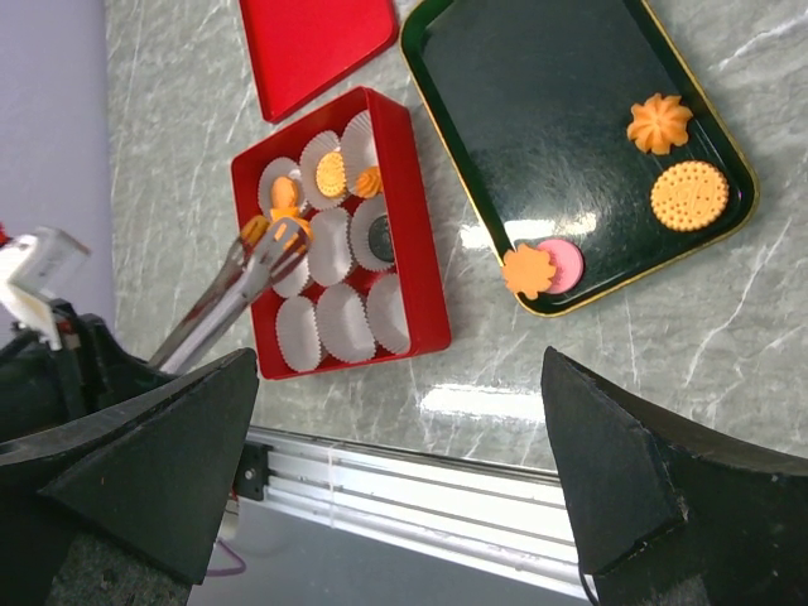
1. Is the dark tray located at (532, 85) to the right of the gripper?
yes
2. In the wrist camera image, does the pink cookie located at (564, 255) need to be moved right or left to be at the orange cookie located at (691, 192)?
right
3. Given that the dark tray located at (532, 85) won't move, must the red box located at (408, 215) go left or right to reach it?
right
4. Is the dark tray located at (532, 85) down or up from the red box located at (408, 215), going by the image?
up
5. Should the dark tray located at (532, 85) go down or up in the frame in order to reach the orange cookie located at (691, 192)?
down
